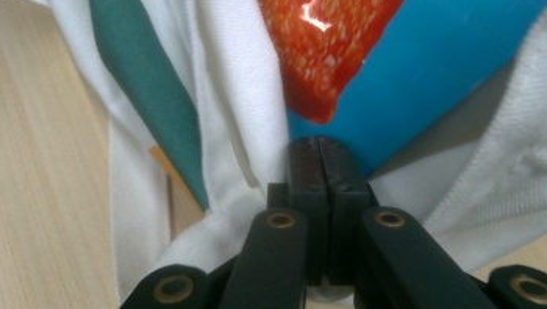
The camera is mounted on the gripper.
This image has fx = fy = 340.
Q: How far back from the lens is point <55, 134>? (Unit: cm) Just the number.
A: 16.1
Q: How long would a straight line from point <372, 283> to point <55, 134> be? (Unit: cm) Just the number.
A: 15.8
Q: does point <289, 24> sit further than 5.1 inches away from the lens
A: no
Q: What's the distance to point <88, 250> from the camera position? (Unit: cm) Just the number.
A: 15.0
